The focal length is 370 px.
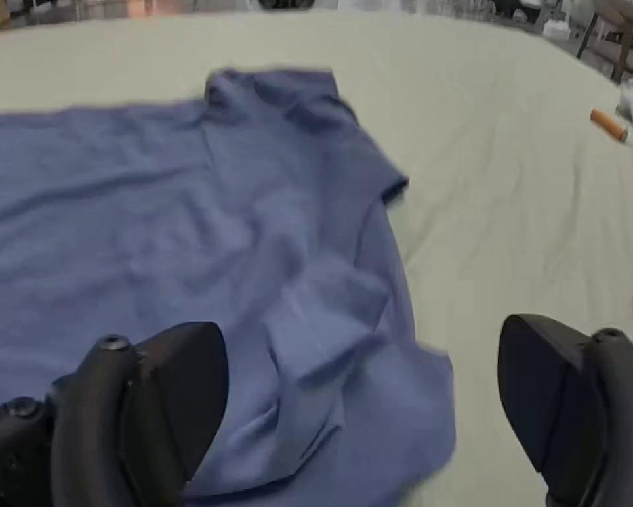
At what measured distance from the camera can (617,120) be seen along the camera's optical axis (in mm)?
477

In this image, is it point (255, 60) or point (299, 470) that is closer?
point (299, 470)

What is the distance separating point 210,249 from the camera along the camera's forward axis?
288 mm

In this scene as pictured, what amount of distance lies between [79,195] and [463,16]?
464.3 cm

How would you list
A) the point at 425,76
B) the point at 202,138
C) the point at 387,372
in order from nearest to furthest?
1. the point at 387,372
2. the point at 202,138
3. the point at 425,76

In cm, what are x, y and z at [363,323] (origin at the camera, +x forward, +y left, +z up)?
(24.0, -2.9, -4.6)

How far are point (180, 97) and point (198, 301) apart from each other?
32.8 cm

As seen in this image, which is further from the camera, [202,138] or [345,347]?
[202,138]

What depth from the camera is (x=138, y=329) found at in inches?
9.46

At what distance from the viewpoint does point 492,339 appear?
0.772 feet

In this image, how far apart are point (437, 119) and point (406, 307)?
28.9cm

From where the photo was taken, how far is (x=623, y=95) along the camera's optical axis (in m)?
0.49

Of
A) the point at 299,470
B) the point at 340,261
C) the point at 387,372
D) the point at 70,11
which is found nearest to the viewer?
the point at 299,470

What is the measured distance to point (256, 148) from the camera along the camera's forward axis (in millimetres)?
372

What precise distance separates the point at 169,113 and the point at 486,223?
38.3 centimetres

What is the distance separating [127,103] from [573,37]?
5194mm

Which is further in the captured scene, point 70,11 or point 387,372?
point 70,11

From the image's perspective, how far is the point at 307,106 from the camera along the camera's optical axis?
1.227 feet

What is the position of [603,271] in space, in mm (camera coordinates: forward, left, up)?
(263, -245, -31)

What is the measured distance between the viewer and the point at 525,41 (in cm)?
78.8

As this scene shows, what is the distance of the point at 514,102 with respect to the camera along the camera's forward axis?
1.584ft

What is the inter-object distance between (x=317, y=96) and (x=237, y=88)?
0.344ft

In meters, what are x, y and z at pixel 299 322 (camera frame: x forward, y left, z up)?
(0.246, 0.012, -0.046)
